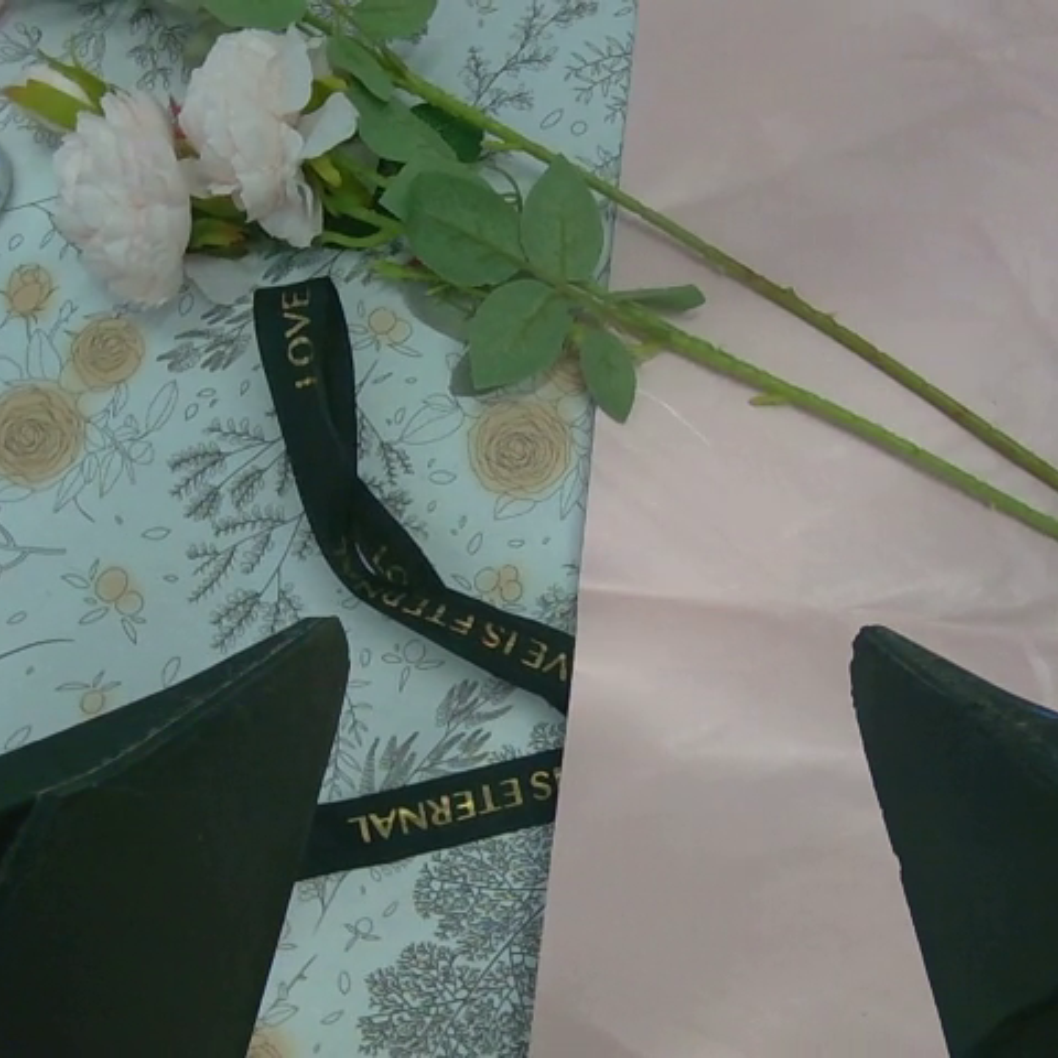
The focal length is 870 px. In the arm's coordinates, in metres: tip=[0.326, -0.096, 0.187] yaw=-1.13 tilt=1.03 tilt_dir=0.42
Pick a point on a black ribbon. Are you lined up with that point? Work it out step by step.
Black ribbon: at (373, 556)
Going straight down, the gripper lands at: (583, 657)
Gap right in the picture ≈ -0.074 m
Gap up in the picture ≈ 0.035 m
Picture right, in the arm's axes = (cos(yaw), sin(yaw)) = (cos(-1.13), sin(-1.13)) = (0.427, -0.904)
Picture up, in the arm's axes = (-sin(yaw), cos(yaw)) = (0.904, 0.427)
Move = gap right × picture right + gap up × picture up = -0.074 × (0.427, -0.904) + 0.035 × (0.904, 0.427) = (0.000, 0.082) m
New position = tip + move = (0.326, -0.096) + (0.000, 0.082) = (0.326, -0.014) m
Distance to move = √(0.000² + 0.082²) = 0.082 m
Lined up (within 0.02 m)? 0.082 ≥ 0.02, so no
